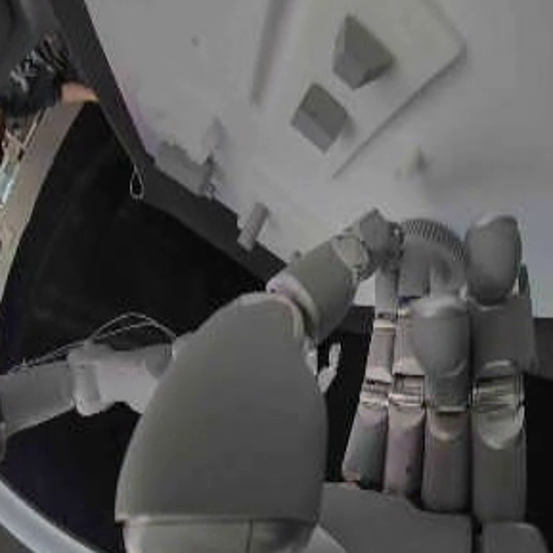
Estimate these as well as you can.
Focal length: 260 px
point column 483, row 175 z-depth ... 99 mm
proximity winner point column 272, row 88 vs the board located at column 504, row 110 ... the board located at column 504, row 110
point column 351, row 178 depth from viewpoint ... 172 mm
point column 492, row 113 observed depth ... 76 mm
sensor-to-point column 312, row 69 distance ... 112 mm
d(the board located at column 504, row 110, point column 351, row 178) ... 108 mm
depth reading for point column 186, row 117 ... 205 mm
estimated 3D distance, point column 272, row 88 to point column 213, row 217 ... 360 mm
